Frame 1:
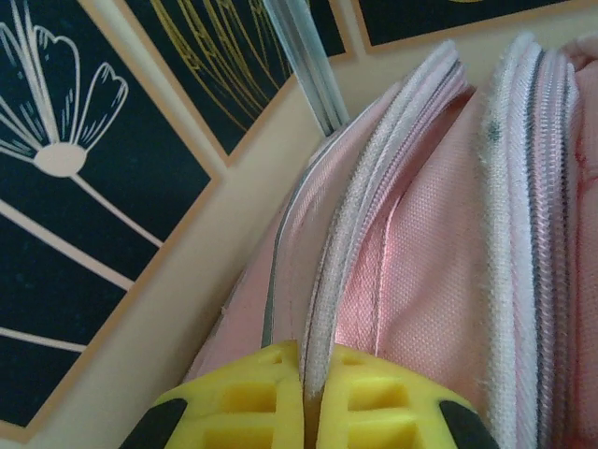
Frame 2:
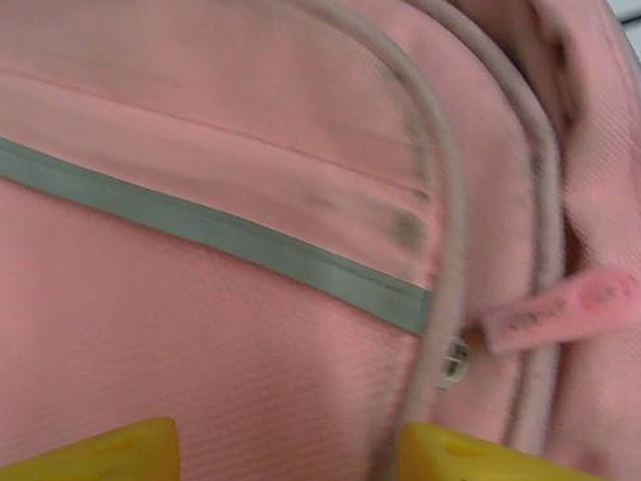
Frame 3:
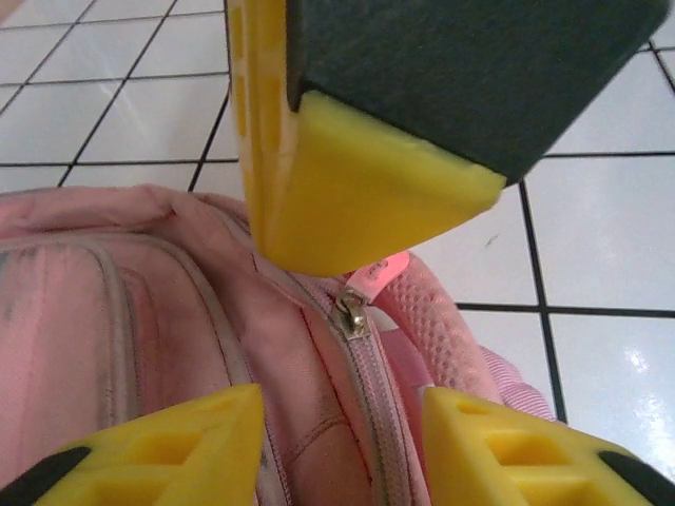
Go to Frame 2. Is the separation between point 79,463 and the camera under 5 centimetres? No
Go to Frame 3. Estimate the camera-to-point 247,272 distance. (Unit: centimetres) About 16.2 centimetres
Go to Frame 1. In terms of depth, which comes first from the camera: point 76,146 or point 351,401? Point 351,401
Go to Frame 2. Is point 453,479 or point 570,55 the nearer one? Point 453,479
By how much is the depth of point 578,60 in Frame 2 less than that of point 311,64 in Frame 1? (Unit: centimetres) 48.5 centimetres
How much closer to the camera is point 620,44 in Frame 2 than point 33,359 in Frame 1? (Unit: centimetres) 20.7 centimetres
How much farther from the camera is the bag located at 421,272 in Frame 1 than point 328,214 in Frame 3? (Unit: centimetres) 4.3 centimetres
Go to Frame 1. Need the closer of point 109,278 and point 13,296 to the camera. Point 13,296
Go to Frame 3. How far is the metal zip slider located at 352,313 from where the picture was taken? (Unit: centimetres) About 12.6 centimetres
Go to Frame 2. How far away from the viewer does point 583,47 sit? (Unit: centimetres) About 10.9 centimetres
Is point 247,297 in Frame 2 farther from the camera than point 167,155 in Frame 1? No
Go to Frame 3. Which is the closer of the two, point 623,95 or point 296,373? Point 296,373
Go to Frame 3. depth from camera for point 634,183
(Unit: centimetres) About 22.4 centimetres
